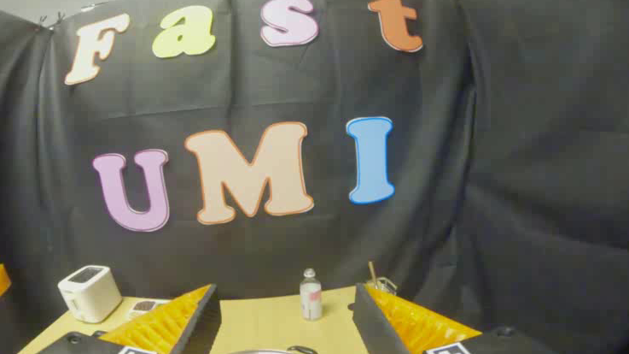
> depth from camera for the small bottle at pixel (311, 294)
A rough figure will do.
Maybe 0.72 m.
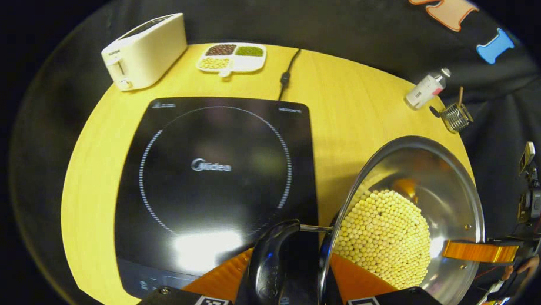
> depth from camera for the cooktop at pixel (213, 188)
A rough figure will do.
Maybe 0.22 m.
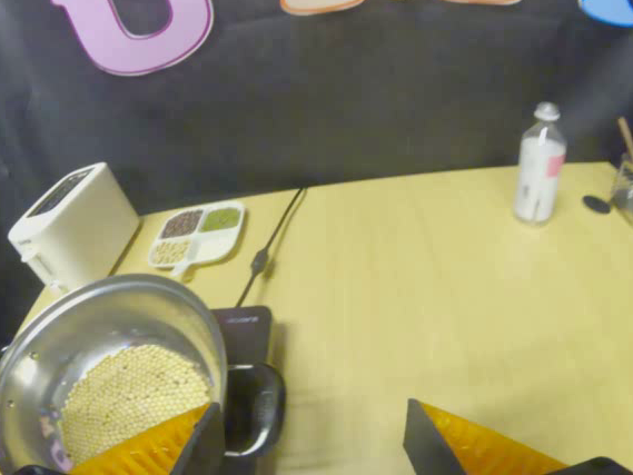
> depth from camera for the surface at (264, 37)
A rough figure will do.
Maybe 0.44 m.
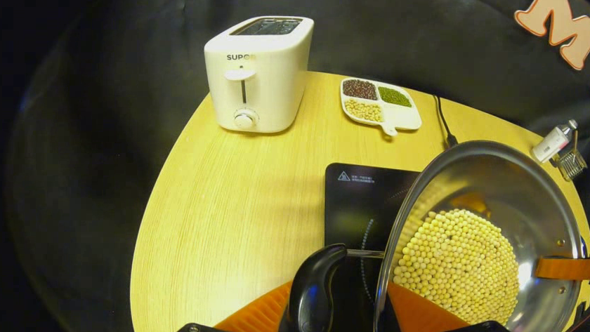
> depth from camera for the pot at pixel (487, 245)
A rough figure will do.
Maybe 0.15 m.
